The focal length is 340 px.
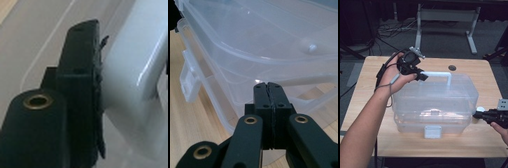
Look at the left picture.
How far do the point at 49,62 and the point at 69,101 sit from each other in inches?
10.63

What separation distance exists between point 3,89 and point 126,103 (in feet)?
0.86

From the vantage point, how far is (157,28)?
0.10 metres

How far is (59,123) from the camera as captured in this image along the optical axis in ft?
0.23

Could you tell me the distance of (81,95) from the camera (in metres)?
0.09

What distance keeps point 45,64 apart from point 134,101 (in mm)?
260

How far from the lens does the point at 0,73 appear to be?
13.89 inches

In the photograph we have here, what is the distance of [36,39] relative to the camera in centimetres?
36.2

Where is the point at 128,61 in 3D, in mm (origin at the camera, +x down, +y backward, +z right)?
(-7, -102, 14)

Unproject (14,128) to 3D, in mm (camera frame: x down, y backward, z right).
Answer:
(9, -71, -14)

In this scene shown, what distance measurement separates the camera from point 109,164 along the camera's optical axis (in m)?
0.32

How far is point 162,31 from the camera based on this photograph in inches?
4.11

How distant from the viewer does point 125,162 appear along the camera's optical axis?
31.9 centimetres

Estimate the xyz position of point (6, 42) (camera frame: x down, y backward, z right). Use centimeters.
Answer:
(-4.4, -36.3, -8.1)

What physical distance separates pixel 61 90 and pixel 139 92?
1.02 inches

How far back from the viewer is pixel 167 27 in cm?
10.5
